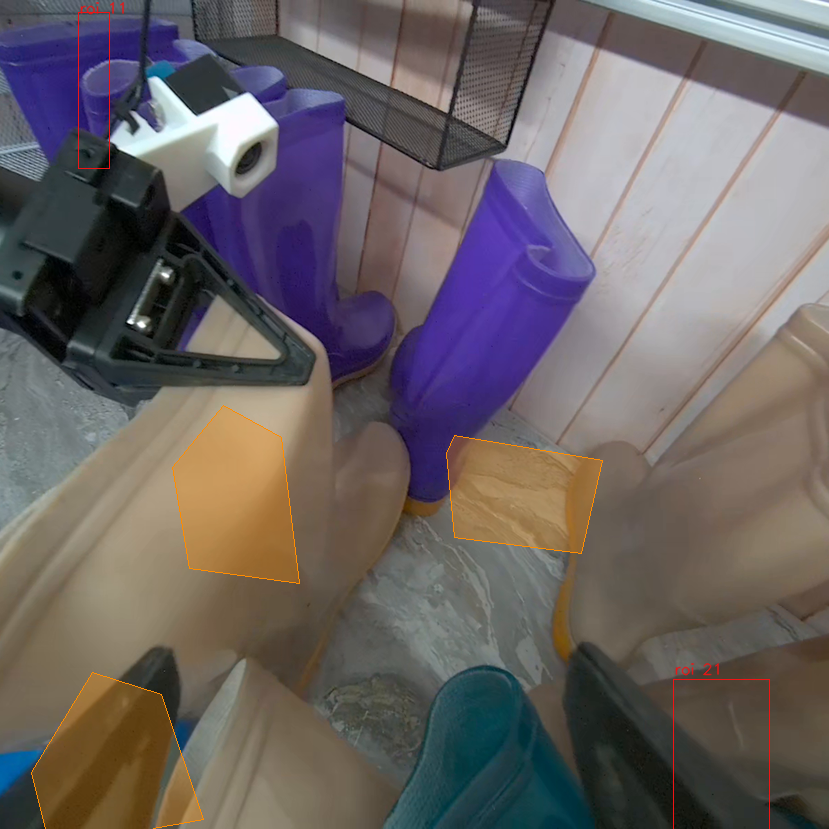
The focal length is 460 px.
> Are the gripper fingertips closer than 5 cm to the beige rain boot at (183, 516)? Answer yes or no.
No.
